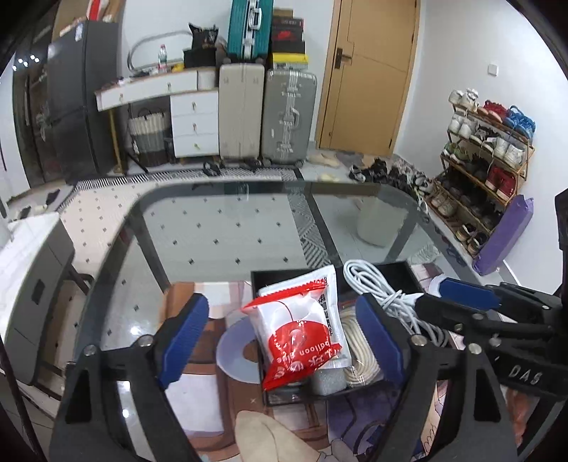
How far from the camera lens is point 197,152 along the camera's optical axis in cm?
142.8

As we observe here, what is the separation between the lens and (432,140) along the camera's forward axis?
60.26 inches

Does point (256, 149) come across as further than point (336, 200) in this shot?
Yes

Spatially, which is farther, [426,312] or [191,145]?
[191,145]

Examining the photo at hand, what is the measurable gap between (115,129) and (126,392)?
193.4 cm

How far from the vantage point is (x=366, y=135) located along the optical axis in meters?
1.972

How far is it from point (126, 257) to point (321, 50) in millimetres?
2032

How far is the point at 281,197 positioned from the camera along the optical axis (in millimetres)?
493

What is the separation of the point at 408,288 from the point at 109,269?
417 millimetres

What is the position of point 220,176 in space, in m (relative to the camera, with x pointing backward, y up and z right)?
(-1.390, 0.399, -0.416)

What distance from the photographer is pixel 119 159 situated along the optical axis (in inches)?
53.99

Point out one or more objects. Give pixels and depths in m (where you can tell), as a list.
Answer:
- glass table (220, 227)
- black tray (405, 270): 0.216 m

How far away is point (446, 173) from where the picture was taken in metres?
1.286

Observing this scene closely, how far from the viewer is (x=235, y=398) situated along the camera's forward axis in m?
0.161

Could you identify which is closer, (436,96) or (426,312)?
(426,312)

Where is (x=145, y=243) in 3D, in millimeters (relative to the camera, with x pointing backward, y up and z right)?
(-347, -14, -255)

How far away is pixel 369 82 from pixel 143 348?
2302 mm

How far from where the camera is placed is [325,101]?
5.559 ft
